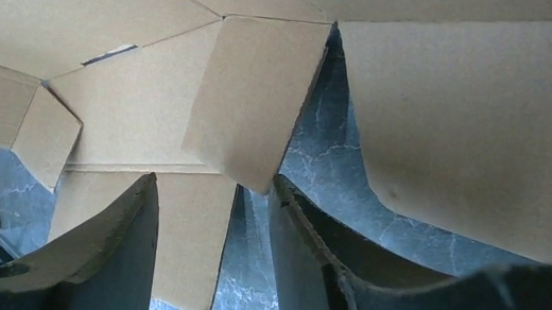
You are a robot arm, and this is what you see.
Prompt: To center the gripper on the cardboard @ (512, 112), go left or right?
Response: right

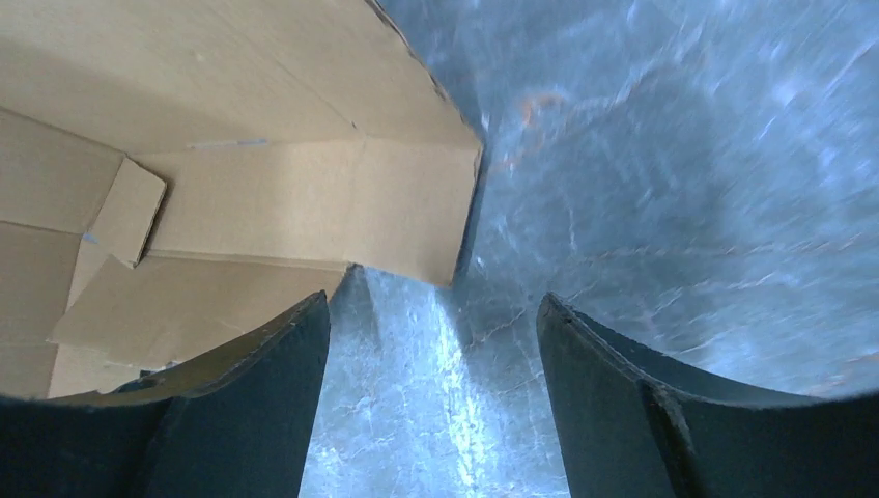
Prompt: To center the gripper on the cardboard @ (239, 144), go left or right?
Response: left

